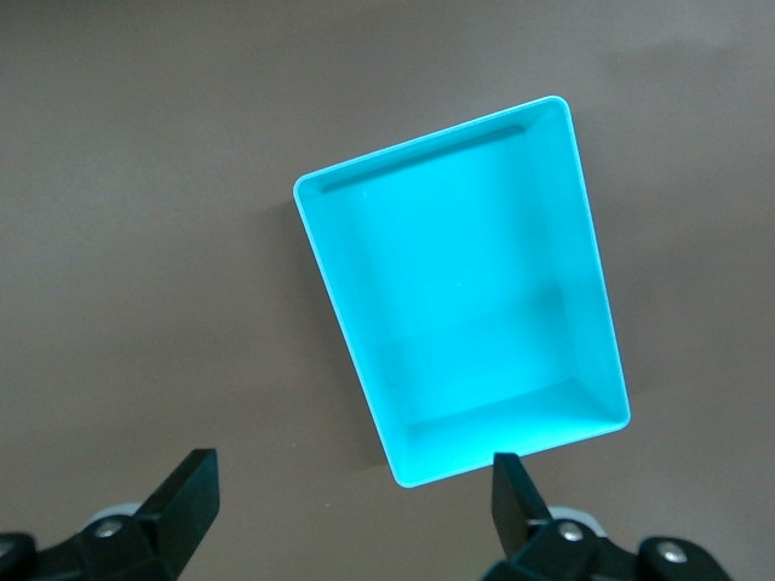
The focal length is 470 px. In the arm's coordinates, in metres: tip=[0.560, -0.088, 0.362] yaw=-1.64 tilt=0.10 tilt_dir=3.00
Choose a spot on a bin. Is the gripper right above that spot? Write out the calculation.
Bin: pixel (465, 304)
Going straight down, the gripper lands at: (379, 275)
Error right in the image ≈ 0.096 m
Error up in the image ≈ -0.034 m
Image right, in the arm's axes = (cos(yaw), sin(yaw)) = (cos(-1.64), sin(-1.64)) = (-0.069, -0.998)
Image up, in the arm's axes = (-sin(yaw), cos(yaw)) = (0.998, -0.069)
Move = error right · image right + error up · image up = 0.096 · (-0.069, -0.998) + (-0.034) · (0.998, -0.069) = (-0.041, -0.093) m
Goal = tip + move = (0.560, -0.088) + (-0.041, -0.093) = (0.519, -0.181) m
Distance to move = √((-0.041)² + (-0.093)²) = 0.102 m
Lined up (within 0.02 m)? 0.102 ≥ 0.02, so no
